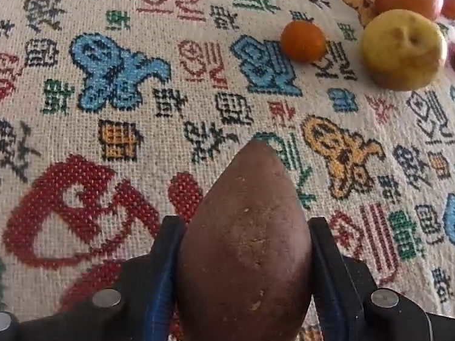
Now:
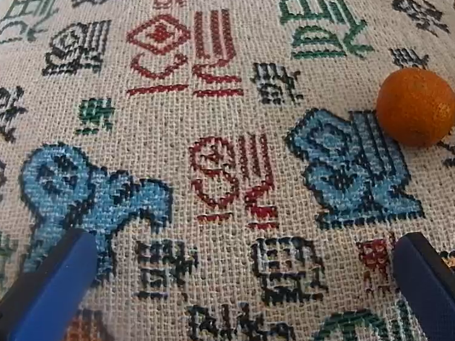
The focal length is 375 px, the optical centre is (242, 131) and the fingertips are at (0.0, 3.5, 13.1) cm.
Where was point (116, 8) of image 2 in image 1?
out of view
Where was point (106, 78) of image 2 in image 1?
out of view
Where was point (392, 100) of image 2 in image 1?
[289, 36]
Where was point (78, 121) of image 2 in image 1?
[106, 22]
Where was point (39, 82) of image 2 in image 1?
out of view
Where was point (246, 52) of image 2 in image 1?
out of view
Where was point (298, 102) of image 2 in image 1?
[236, 30]
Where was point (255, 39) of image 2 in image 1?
out of view
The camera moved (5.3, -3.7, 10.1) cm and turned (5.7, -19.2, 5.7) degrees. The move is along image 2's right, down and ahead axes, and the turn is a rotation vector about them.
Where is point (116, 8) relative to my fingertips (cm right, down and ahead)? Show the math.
Same point in image 1: out of view, so can't triangulate
Depth by eye: about 18.8 cm
Right of the camera: about -6.8 cm
Down from the camera: about -6.6 cm
From the fingertips = (right, down, depth) - fingertips = (-6.8, -6.6, 18.8) - (0.0, 3.5, 13.1) = (-6.8, -10.1, 5.7) cm
Between the fingers? no
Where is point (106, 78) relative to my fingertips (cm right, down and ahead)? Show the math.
Same point in image 1: out of view, so can't triangulate
Depth by eye: about 15.6 cm
Right of the camera: about -6.0 cm
Down from the camera: about -2.3 cm
From the fingertips = (right, down, depth) - fingertips = (-6.0, -2.3, 15.6) - (0.0, 3.5, 13.1) = (-6.0, -5.8, 2.5) cm
Between the fingers? no
